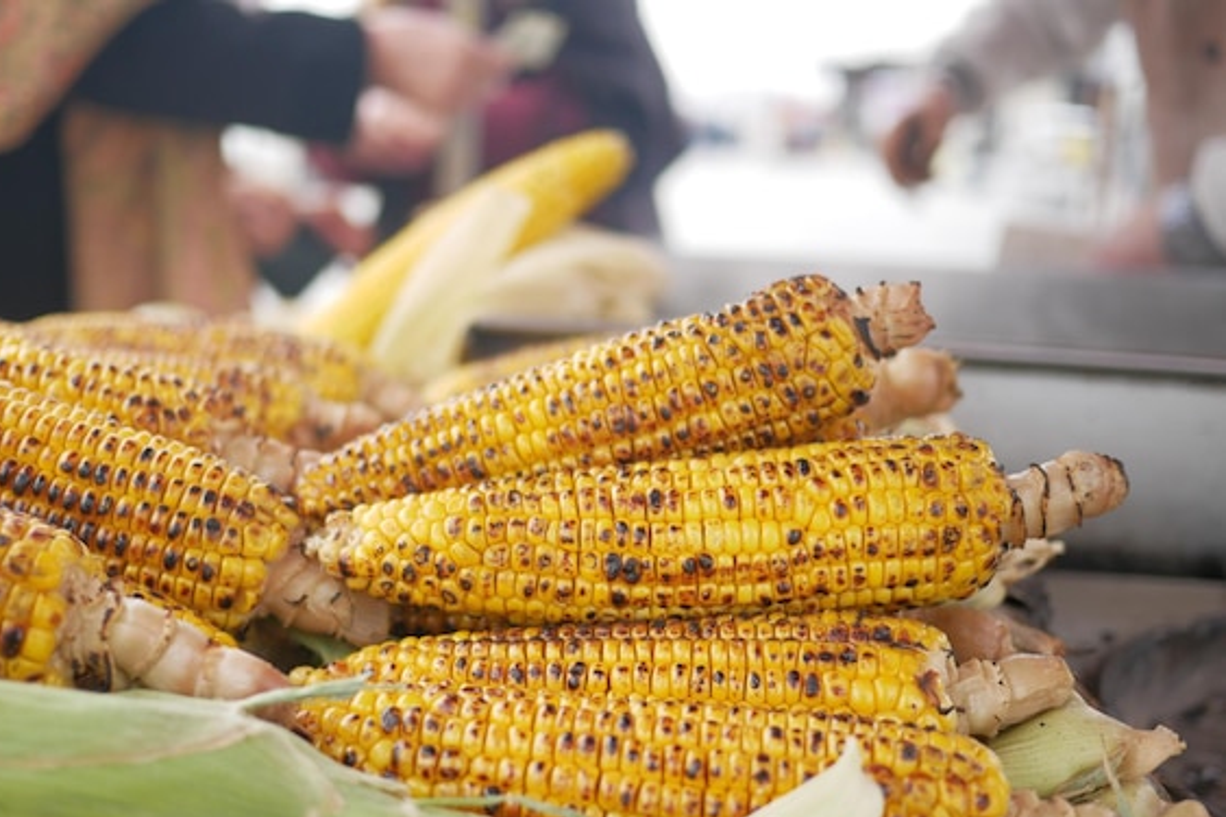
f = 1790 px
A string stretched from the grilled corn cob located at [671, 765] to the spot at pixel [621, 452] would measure 4.3 inches.
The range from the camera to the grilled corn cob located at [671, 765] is 17.2 inches.
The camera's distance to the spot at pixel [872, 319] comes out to 20.1 inches.
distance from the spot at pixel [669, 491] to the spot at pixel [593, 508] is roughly 0.8 inches
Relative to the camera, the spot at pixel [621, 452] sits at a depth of 20.3 inches.
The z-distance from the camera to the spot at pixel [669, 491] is 19.1 inches.
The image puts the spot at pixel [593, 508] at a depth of 19.1 inches.
